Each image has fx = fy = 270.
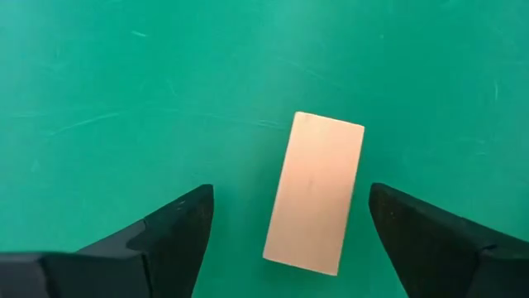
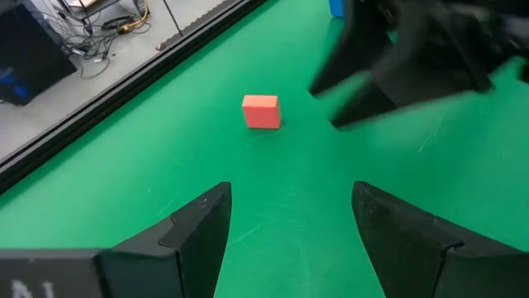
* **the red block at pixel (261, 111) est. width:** 3.3 cm
